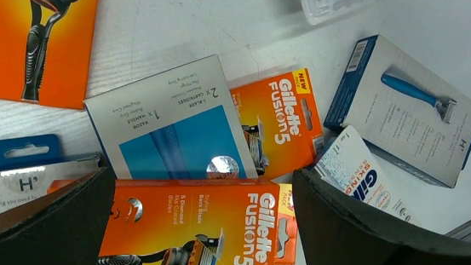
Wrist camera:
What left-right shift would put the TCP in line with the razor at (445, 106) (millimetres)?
About 277 millimetres right, I think.
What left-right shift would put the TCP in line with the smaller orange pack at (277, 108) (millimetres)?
About 65 millimetres right, I think.
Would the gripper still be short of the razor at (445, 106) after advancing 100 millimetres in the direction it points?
yes
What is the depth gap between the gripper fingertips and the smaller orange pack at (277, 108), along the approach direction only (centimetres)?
That'd be 15.5 centimetres.
